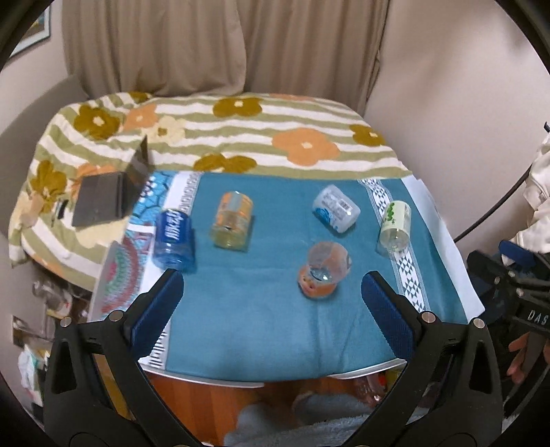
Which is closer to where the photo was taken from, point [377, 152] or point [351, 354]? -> point [351, 354]
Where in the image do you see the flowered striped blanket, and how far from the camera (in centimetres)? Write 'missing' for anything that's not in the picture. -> [241, 138], 88.3 centimetres
